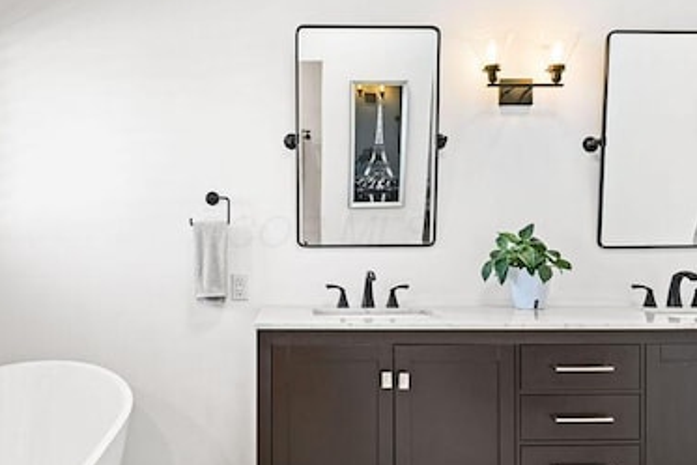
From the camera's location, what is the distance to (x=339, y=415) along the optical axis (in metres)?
2.56

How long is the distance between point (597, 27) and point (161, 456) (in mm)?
2560

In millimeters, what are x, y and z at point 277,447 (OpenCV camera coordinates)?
(-236, 708, 2532)

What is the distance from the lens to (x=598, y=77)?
329 centimetres

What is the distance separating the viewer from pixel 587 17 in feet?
10.8

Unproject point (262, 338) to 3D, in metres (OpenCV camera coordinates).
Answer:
(-0.29, 0.35, 2.54)

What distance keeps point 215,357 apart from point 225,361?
42 millimetres

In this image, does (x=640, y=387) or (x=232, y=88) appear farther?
(x=232, y=88)

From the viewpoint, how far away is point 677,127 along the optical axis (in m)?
3.28

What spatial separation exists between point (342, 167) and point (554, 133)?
90 centimetres

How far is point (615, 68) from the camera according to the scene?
3.25 metres

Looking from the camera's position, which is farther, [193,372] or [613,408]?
[193,372]

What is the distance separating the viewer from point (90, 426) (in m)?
2.55

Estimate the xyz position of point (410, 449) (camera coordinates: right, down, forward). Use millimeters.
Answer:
(202, 719, 2572)

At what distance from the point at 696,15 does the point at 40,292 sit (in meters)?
2.99

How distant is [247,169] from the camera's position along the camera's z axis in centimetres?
317

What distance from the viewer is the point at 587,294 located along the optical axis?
3.28 m

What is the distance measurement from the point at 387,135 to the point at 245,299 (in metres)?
0.89

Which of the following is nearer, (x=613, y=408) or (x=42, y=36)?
(x=613, y=408)

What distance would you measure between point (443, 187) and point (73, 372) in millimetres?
1623

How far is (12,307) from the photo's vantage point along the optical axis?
10.3ft
